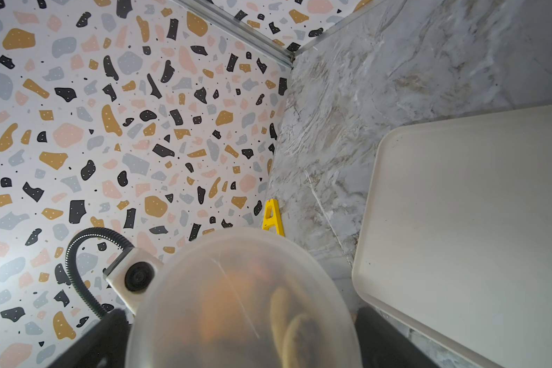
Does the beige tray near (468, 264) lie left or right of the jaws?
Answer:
right
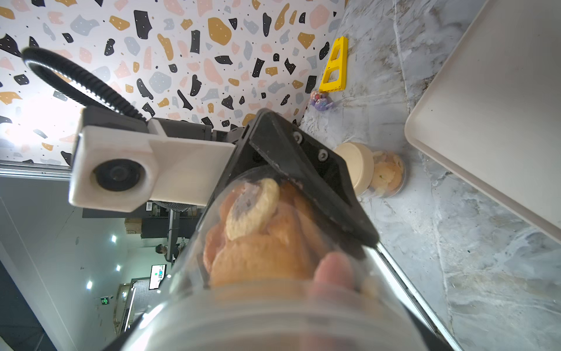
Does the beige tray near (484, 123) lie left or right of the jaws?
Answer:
right
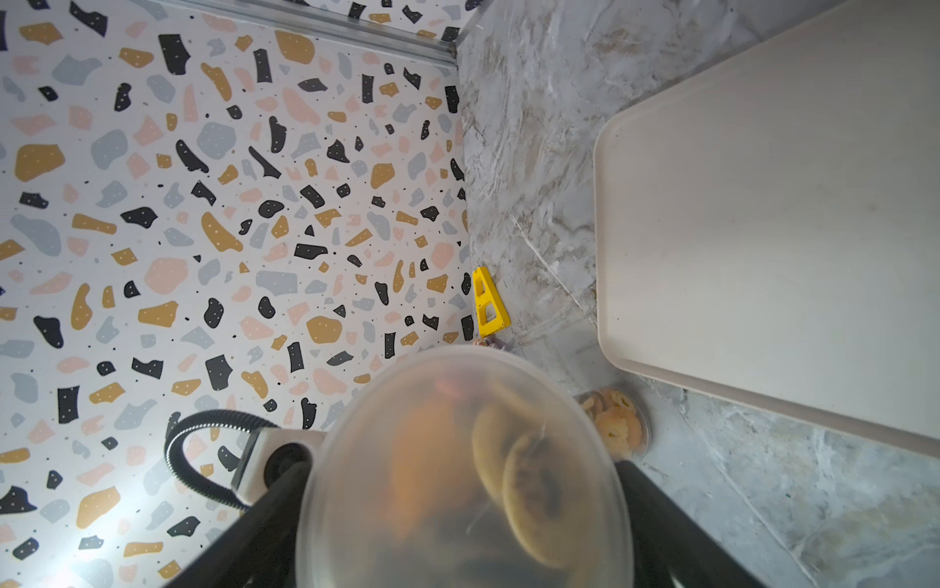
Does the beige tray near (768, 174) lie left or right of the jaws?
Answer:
right
